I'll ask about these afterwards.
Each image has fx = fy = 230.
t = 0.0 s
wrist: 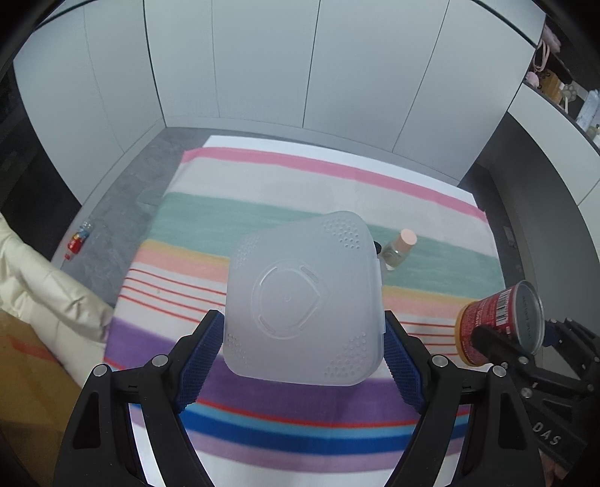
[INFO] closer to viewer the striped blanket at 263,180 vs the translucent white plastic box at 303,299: the translucent white plastic box
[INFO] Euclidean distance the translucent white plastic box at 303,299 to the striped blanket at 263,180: 25.5 centimeters
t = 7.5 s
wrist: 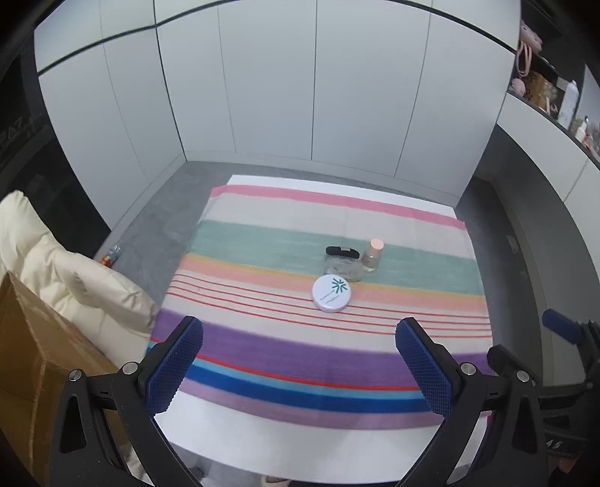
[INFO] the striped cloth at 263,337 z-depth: 29.6 centimeters
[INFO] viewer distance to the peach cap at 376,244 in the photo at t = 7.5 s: 31.7 centimeters
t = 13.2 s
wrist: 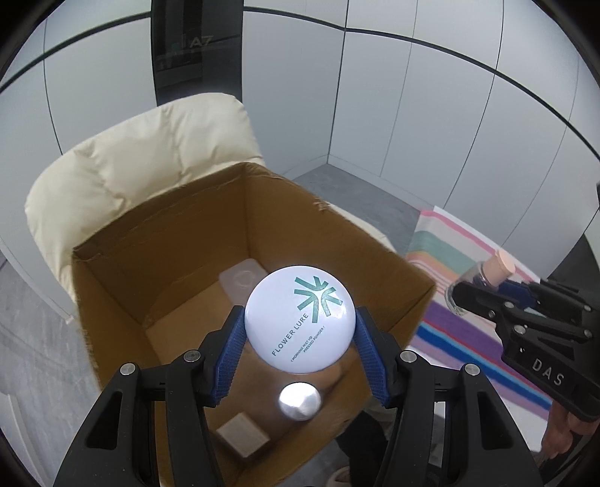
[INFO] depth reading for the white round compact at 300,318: 10.7 centimeters
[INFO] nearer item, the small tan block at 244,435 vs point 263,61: the small tan block at 244,435
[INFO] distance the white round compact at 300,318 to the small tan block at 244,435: 22.7 centimeters
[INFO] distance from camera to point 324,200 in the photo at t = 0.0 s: 31.0 centimeters
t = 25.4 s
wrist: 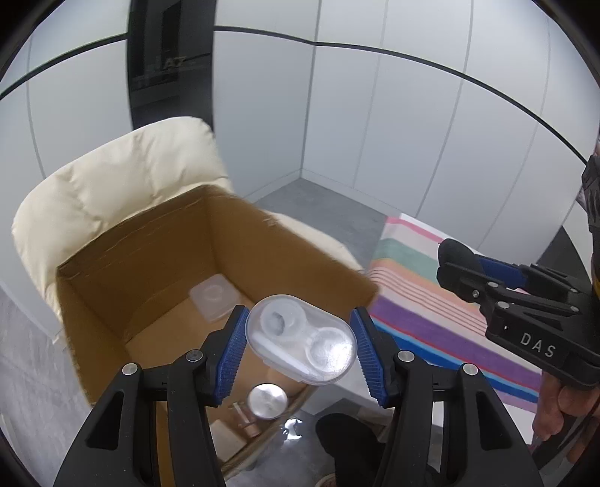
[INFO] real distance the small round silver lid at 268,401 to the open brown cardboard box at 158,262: 27.1 centimeters
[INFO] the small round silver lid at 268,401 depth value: 25.6 centimeters
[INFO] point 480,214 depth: 101.4 centimeters
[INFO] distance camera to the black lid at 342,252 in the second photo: 33.2 centimeters
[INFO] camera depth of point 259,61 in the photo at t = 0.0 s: 74.7 centimeters
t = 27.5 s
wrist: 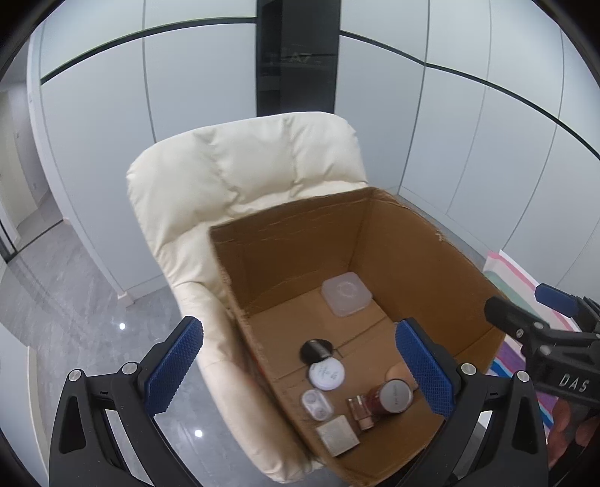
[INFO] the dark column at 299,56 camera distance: 63.4 centimeters
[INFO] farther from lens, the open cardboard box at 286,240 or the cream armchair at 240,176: the cream armchair
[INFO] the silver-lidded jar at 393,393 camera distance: 26.0 centimeters
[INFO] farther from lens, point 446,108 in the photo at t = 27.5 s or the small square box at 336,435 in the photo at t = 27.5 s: point 446,108 in the photo at t = 27.5 s
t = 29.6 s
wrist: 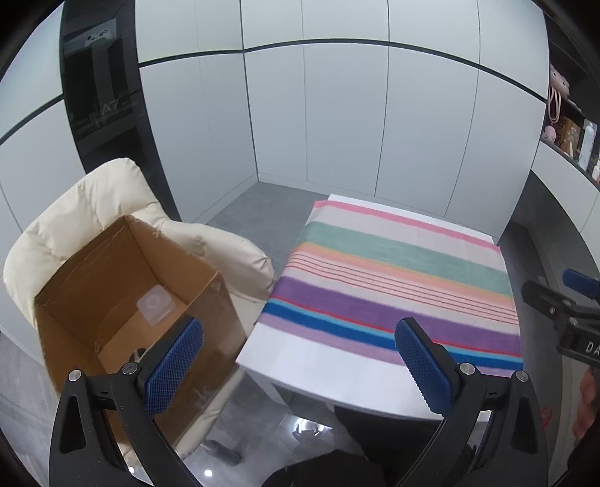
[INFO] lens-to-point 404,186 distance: 121.9 centimeters
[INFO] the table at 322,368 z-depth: 32.6 centimeters
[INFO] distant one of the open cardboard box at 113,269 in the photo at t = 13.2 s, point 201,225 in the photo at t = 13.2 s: point 201,225 in the photo at t = 13.2 s
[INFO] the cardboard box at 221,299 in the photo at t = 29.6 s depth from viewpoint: 26.6 centimeters
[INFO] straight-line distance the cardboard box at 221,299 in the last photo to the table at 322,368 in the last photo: 19.1 centimeters
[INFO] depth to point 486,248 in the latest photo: 49.2 centimeters
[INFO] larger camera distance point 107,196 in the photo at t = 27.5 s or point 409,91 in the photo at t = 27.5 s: point 409,91 in the photo at t = 27.5 s
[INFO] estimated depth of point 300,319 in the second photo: 31.3 centimeters
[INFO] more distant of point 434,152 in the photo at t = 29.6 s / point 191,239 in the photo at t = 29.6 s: point 434,152 in the photo at t = 29.6 s
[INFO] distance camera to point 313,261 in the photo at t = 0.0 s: 10.5 centimeters
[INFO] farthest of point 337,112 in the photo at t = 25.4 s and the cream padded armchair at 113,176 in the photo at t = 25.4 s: point 337,112 in the photo at t = 25.4 s
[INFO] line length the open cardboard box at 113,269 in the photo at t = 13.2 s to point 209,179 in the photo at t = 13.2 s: 18.3 centimeters
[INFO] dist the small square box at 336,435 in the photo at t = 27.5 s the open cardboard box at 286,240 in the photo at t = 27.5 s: 28.8 centimeters
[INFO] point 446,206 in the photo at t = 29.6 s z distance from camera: 115.2 centimeters
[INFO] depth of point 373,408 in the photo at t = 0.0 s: 18.6 centimeters
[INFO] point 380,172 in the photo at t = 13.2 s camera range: 138.5 centimeters
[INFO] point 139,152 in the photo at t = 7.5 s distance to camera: 96.6 centimeters
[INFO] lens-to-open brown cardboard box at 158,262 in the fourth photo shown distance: 32.9 centimeters
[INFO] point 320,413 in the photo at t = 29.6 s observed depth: 62.3 centimeters
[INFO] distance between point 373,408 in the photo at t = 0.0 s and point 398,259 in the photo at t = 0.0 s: 16.5 centimeters
